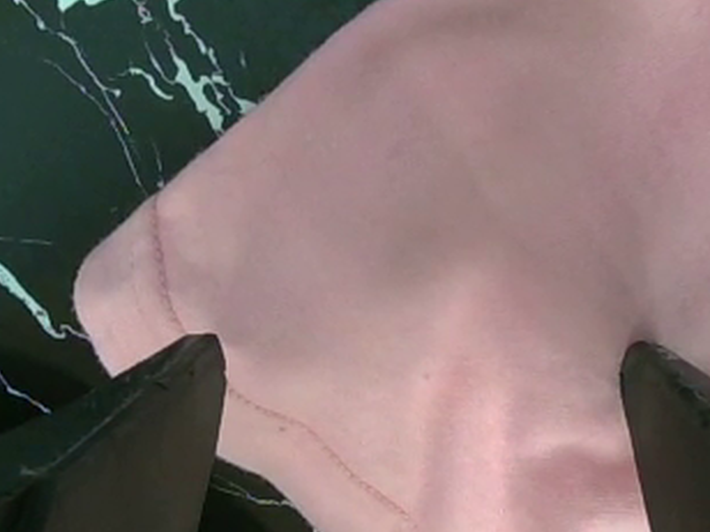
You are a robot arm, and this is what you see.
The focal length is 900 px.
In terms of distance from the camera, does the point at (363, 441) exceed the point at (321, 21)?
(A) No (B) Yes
B

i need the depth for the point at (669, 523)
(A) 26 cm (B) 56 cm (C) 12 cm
C

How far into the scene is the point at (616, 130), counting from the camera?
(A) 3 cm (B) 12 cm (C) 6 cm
B

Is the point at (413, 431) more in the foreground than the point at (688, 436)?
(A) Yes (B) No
B

